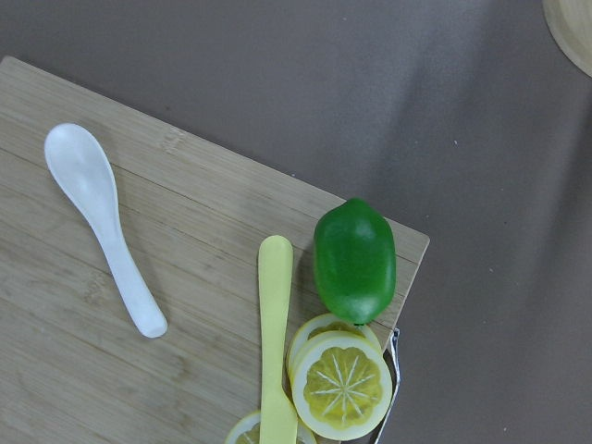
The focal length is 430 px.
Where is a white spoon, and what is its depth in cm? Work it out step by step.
Location: (79, 166)
Endpoints: (57, 126), (167, 324)
Span in the image = √((167 − 57)² + (324 − 126)²) = 227 px
Actual span ≈ 14.6 cm
Distance = focal length × actual span / span in the image = 430 × 14.6 / 227 = 27.7 cm
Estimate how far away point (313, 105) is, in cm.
31.2
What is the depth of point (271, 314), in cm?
26.7
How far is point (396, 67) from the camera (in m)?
0.315
